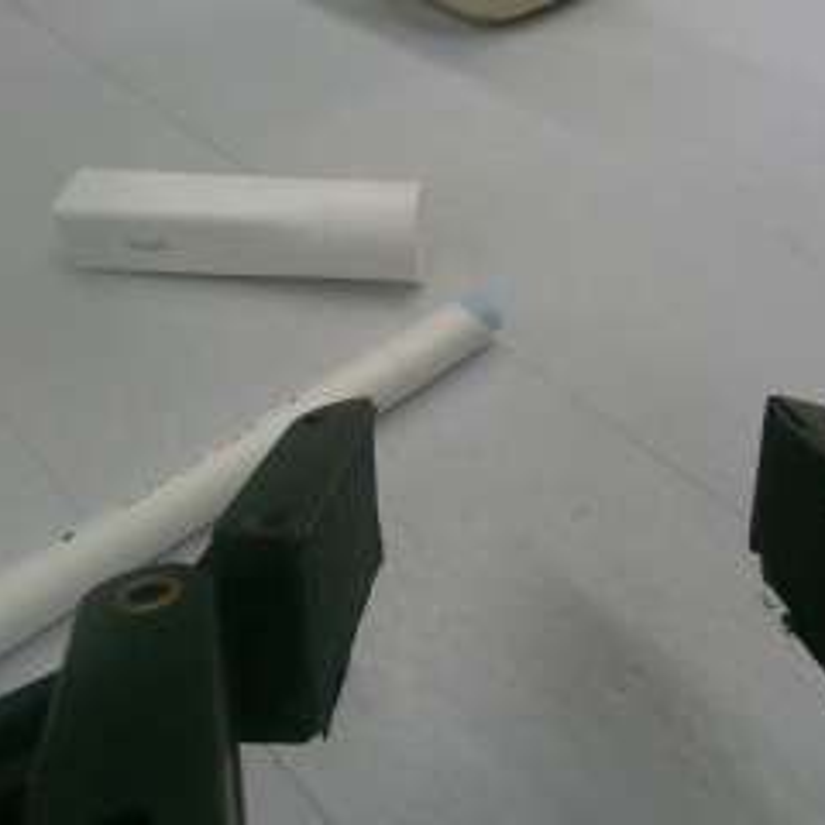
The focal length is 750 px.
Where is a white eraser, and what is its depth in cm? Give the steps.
Pixel: (149, 221)
Edges: (56, 217), (423, 233)
Apparent span = √((423 - 56)² + (233 - 217)²) = 367 px
Actual span ≈ 8.8 cm
Distance from the camera = focal length · actual span / apparent span = 750 · 8.8 / 367 = 18.0 cm
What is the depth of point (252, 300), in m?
0.19
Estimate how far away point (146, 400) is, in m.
0.17
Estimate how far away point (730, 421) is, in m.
0.17
